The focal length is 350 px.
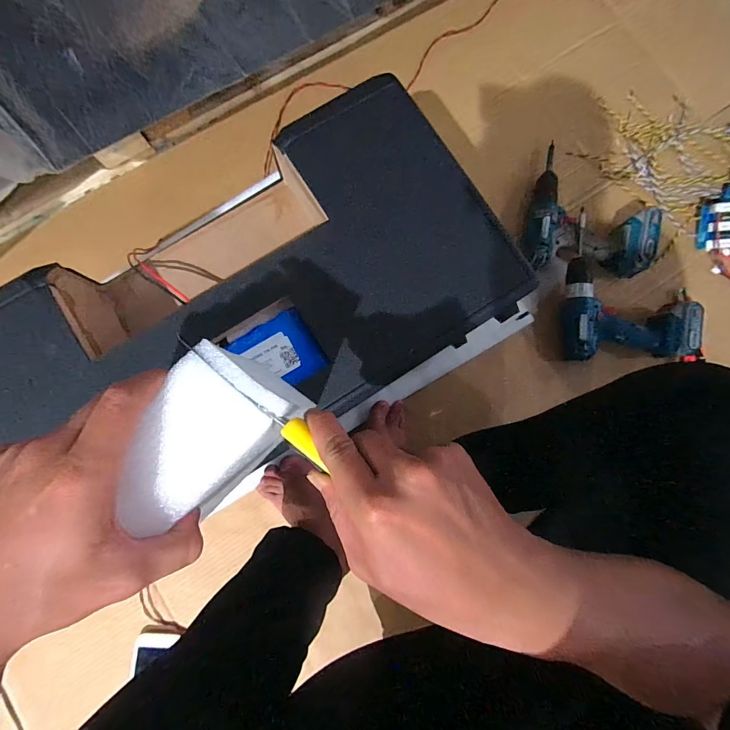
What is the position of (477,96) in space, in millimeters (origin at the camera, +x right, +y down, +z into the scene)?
(227, -541, 709)

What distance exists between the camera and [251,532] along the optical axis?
25.42 inches

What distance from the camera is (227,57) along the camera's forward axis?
1.690 feet

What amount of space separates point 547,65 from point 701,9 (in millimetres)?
365

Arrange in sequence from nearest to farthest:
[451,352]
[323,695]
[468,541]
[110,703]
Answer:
[468,541], [110,703], [323,695], [451,352]

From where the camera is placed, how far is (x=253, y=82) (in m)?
0.69

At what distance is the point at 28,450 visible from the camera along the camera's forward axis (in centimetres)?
18.2

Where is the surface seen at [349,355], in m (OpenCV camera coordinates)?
(-0.015, -0.009, 0.342)

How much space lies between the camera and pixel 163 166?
718 mm

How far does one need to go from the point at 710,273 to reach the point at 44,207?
126.1 centimetres

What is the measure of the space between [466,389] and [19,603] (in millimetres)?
619

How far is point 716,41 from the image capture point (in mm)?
738

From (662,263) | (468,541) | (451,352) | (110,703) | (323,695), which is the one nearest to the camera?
(468,541)

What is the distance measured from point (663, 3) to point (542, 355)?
820 millimetres

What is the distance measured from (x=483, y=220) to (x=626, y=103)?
0.65 m

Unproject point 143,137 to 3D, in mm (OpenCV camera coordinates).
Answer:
(-415, -426, 658)

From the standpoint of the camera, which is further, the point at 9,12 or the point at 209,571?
the point at 209,571

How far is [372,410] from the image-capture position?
1.861ft

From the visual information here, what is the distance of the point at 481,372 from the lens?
0.68m

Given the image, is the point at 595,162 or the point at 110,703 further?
the point at 595,162

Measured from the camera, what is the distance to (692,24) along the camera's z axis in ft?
2.44

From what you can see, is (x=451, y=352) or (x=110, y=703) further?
(x=451, y=352)

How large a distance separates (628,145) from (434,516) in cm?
86.8
